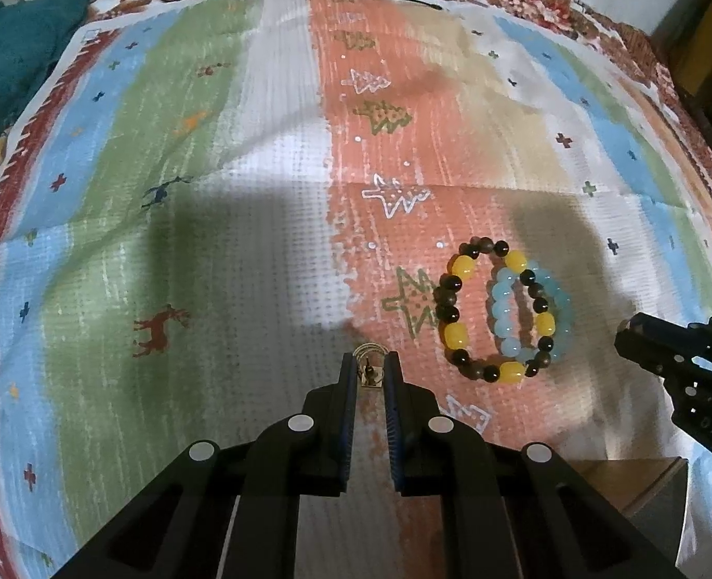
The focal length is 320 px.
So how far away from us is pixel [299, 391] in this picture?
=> 5.7 inches
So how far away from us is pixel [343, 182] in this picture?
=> 7.5 inches
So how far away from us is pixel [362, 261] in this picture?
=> 6.7 inches
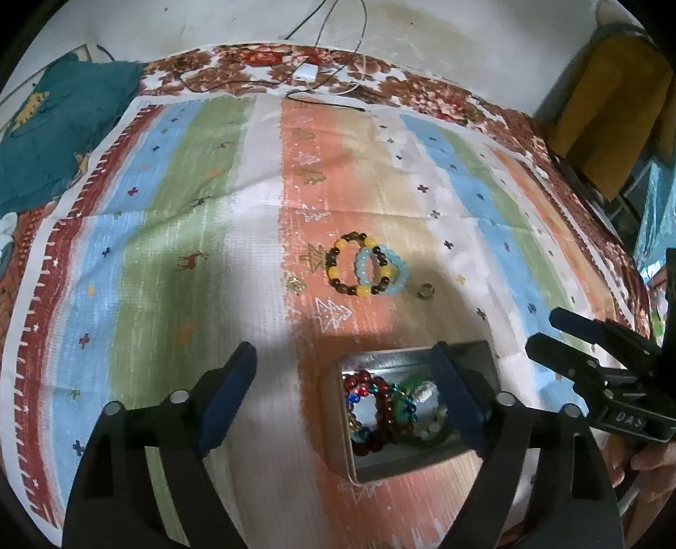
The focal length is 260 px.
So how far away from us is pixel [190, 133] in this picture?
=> 14.7 inches
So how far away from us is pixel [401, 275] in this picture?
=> 12.0 inches
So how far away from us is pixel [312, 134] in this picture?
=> 17.0 inches
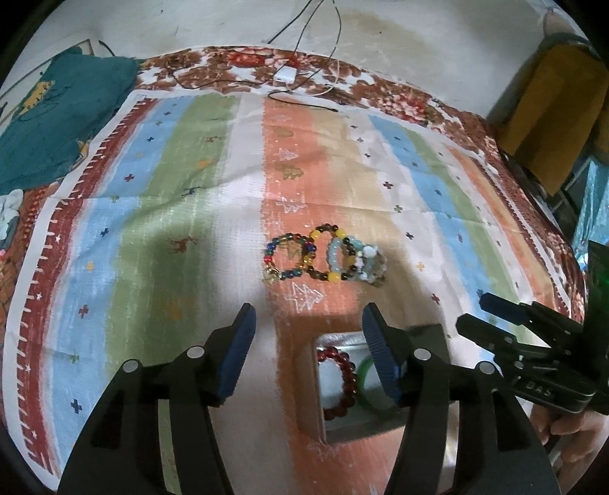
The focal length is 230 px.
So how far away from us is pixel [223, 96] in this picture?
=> 19.2 inches
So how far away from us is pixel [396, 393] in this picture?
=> 2.6 inches
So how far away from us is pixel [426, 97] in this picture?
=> 32.5 inches
